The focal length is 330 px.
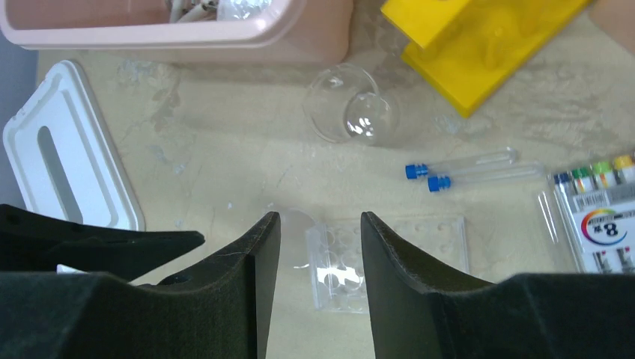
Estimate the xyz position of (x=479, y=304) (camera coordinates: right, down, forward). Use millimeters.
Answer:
(21, 16, 43)

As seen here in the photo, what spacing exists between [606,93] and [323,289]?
0.926 ft

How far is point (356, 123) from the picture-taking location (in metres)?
0.304

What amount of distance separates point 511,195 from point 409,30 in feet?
0.506

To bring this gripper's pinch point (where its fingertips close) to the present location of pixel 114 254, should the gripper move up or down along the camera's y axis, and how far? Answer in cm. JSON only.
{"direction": "down", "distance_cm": 3.3}

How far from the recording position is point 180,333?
53mm

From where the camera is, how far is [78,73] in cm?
45.2

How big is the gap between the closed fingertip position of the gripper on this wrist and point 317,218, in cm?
17.7

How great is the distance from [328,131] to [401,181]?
85mm

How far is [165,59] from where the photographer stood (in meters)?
0.348

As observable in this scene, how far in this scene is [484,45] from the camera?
24.4 centimetres

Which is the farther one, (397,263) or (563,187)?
(563,187)

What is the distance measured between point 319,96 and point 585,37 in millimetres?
212

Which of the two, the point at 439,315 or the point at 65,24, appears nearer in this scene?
the point at 439,315

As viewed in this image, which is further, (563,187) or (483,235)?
(483,235)

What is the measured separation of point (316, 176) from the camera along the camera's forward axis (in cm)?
32.4

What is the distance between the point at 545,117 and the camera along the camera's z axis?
24.5cm

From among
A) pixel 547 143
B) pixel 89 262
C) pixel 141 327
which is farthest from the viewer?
pixel 547 143

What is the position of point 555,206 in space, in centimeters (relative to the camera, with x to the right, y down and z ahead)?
(17.6, 1.7, 24.4)

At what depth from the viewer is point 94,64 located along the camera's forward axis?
44.9 centimetres

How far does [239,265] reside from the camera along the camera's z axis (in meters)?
0.085

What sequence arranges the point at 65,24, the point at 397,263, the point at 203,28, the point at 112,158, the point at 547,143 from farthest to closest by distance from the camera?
the point at 112,158 > the point at 65,24 > the point at 547,143 > the point at 203,28 > the point at 397,263

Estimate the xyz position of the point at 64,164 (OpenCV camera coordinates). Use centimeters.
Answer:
(-37.2, -2.9, 46.1)

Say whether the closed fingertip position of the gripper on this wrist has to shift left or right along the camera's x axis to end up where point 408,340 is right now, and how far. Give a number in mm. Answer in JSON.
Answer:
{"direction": "right", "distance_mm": 19}

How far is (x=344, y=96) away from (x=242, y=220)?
6.85 inches

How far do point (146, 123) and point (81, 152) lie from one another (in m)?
0.118

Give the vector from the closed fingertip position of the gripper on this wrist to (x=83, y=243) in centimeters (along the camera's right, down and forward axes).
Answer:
(-15.2, 2.2, 5.6)
